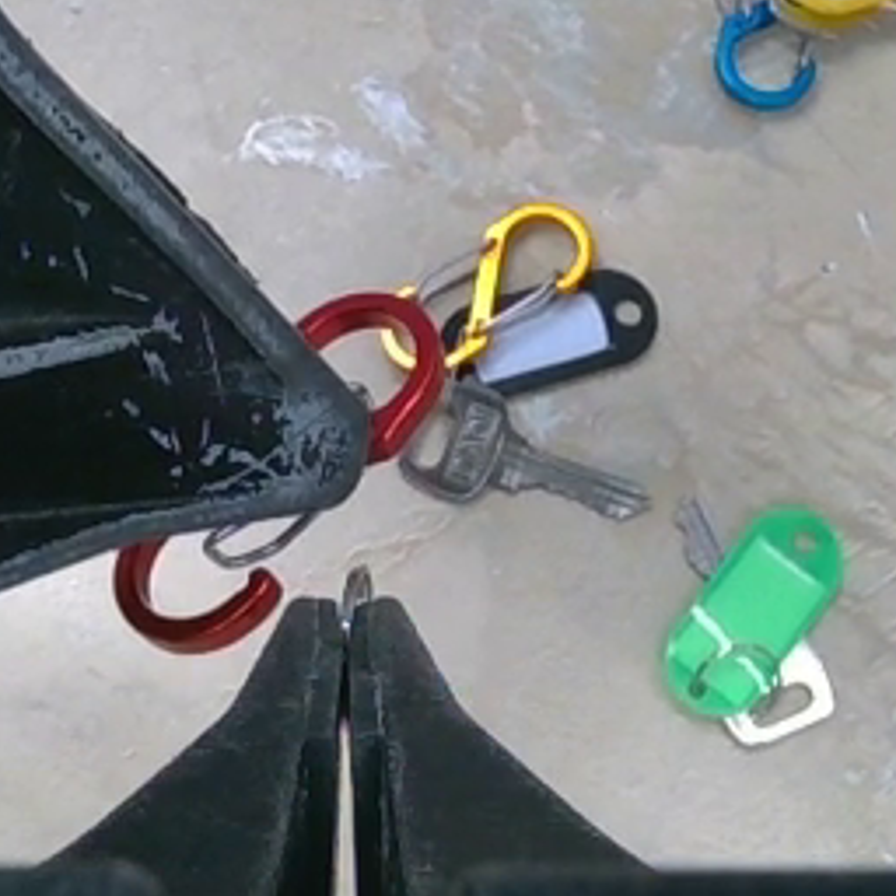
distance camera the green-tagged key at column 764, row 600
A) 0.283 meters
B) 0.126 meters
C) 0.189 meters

A)

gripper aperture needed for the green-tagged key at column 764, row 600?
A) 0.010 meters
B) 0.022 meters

B)

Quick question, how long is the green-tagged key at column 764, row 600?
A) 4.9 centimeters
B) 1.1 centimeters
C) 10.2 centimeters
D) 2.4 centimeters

A)

